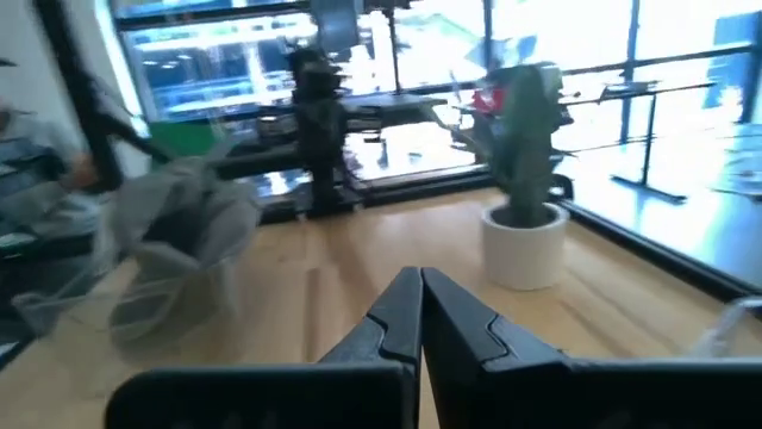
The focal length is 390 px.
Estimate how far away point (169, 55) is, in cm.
296.8
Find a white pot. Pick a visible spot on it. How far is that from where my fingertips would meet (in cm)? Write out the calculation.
Where the fingertips would meet: at (423, 281), depth ≈ 10.9 cm
White pot: at (522, 250), depth ≈ 41.2 cm
Ahead = object depth − fingertip depth = 41.2 − 10.9 = 30.3 cm
Right of the fingertips ≈ 13.4 cm
Down from the fingertips ≈ 1.9 cm
Distance = √(ahead² + right² + down²) = √(30.3² + 13.4² + 1.9²) = 33.2 cm
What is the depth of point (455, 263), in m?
0.50
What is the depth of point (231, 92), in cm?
313.0
